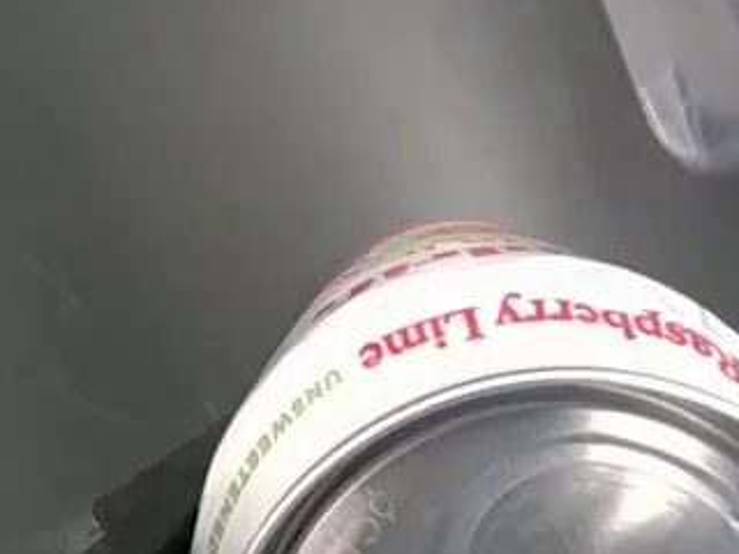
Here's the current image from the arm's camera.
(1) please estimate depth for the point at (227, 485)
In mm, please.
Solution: Measured from the camera, the point at (227, 485) is 74 millimeters away.
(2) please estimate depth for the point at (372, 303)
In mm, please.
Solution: Measured from the camera, the point at (372, 303) is 81 millimeters away.
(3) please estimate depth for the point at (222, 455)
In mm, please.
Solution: Measured from the camera, the point at (222, 455) is 78 millimeters away.
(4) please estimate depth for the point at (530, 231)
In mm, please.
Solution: Measured from the camera, the point at (530, 231) is 297 millimeters away.
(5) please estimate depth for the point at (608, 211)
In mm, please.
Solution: Measured from the camera, the point at (608, 211) is 297 millimeters away.
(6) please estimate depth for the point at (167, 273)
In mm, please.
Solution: Measured from the camera, the point at (167, 273) is 302 millimeters away.
